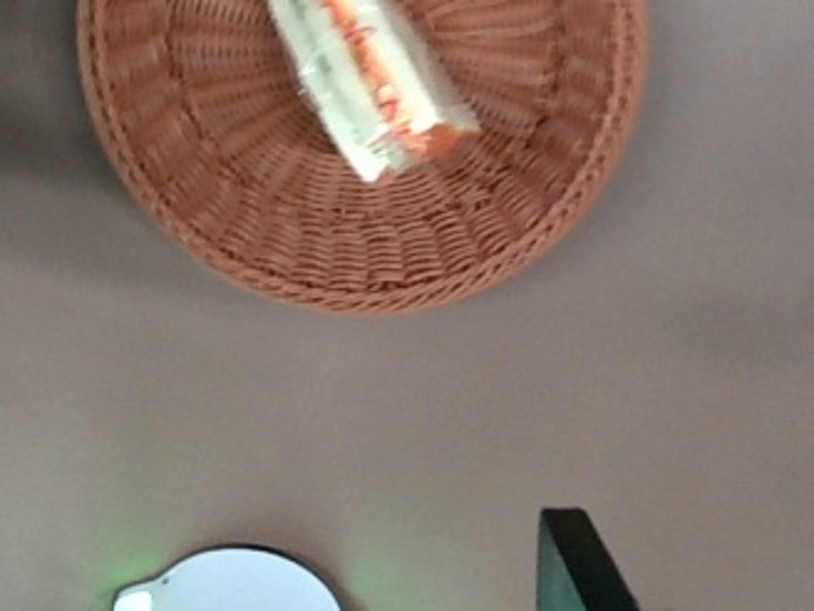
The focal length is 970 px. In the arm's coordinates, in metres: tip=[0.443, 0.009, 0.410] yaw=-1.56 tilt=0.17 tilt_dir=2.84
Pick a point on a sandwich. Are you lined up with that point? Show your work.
Sandwich: at (363, 45)
Where the gripper would land: (385, 115)
Error right in the picture ≈ -0.011 m
Error up in the picture ≈ 0.027 m
Picture right, in the arm's axes = (cos(yaw), sin(yaw)) = (cos(-1.56), sin(-1.56)) = (0.011, -1.000)
Picture up, in the arm's axes = (-sin(yaw), cos(yaw)) = (1.000, 0.011)
Move = error right × picture right + error up × picture up = -0.011 × (0.011, -1.000) + 0.027 × (1.000, 0.011) = (0.027, 0.011) m
Target = tip + move = (0.443, 0.009) + (0.027, 0.011) = (0.470, 0.020) m
Distance to move = √(0.027² + 0.011²) = 0.029 m
Lined up (within 0.02 m)? 0.029 ≥ 0.02, so no
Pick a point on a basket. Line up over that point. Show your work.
Basket: at (207, 177)
Where the gripper would land: (385, 115)
Error right in the picture ≈ -0.107 m
Error up in the picture ≈ -0.060 m
Picture right, in the arm's axes = (cos(yaw), sin(yaw)) = (cos(-1.56), sin(-1.56)) = (0.011, -1.000)
Picture up, in the arm's axes = (-sin(yaw), cos(yaw)) = (1.000, 0.011)
Move = error right × picture right + error up × picture up = -0.107 × (0.011, -1.000) + (-0.060) × (1.000, 0.011) = (-0.061, 0.106) m
Target = tip + move = (0.443, 0.009) + (-0.061, 0.106) = (0.382, 0.115) m
Distance to move = √((-0.061)² + 0.106²) = 0.122 m
Already lined up (within 0.02 m)? 0.122 ≥ 0.02, so no
